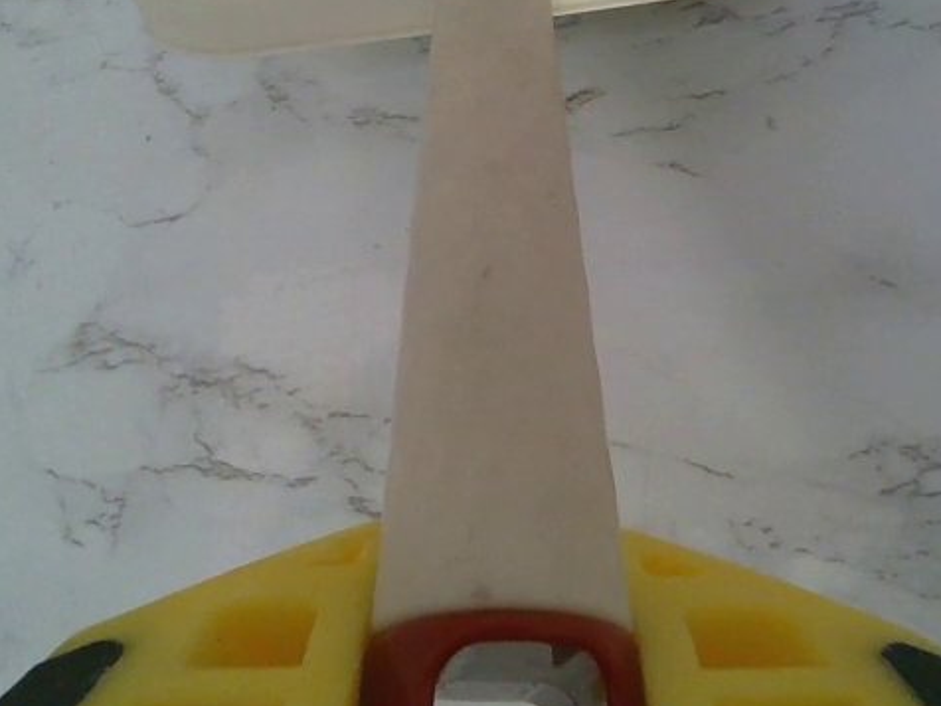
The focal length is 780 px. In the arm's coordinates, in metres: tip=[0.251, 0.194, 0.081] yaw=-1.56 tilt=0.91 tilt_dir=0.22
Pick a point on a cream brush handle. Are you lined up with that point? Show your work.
Cream brush handle: at (493, 279)
Spot straight below the gripper: (506, 566)
Gap right in the image ≈ 0.003 m
Gap up in the image ≈ 0.029 m
Image right, in the arm's axes = (cos(yaw), sin(yaw)) = (cos(-1.56), sin(-1.56)) = (0.011, -1.000)
Image up, in the arm's axes = (-sin(yaw), cos(yaw)) = (1.000, 0.011)
Move = gap right × image right + gap up × image up = 0.003 × (0.011, -1.000) + 0.029 × (1.000, 0.011) = (0.029, -0.003) m
Target = tip + move = (0.251, 0.194) + (0.029, -0.003) = (0.280, 0.191) m
Distance to move = √(0.029² + (-0.003)²) = 0.029 m
Lined up (within 0.02 m)? 0.029 ≥ 0.02, so no
